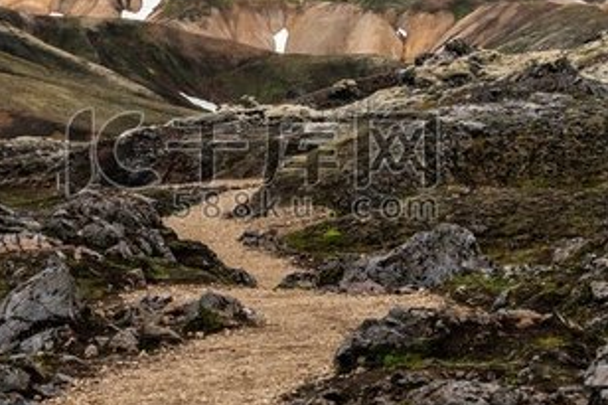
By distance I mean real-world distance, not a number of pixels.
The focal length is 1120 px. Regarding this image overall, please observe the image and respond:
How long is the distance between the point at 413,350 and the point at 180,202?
5032cm

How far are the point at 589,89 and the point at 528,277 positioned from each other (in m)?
42.5

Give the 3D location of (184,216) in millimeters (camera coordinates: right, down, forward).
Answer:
(-7711, 886, 71658)

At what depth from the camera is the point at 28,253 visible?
148ft

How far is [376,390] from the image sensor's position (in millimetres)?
25120

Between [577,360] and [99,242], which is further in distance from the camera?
[99,242]

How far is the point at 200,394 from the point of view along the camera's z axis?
1063 inches

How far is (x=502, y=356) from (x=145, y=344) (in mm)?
10431

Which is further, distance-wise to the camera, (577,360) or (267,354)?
(267,354)

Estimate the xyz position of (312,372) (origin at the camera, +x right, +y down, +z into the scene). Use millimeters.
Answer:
(205, 4252, 28246)

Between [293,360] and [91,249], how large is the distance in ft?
57.3

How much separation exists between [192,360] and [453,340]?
723 centimetres

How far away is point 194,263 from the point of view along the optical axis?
47736 millimetres

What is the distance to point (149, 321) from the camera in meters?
33.5

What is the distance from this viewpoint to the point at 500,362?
26.3 m

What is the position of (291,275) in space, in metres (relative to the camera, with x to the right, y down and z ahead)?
(-0.54, 2.95, 45.33)

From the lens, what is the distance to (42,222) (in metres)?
54.7

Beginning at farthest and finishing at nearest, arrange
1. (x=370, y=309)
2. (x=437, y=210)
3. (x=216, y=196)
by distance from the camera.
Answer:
(x=216, y=196) > (x=437, y=210) > (x=370, y=309)

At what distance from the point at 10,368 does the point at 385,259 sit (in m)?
18.2

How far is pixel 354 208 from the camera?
63.8m

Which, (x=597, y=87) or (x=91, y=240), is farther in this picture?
(x=597, y=87)

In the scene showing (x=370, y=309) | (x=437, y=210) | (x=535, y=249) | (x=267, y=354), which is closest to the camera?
(x=267, y=354)

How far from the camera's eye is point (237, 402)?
26.2 metres
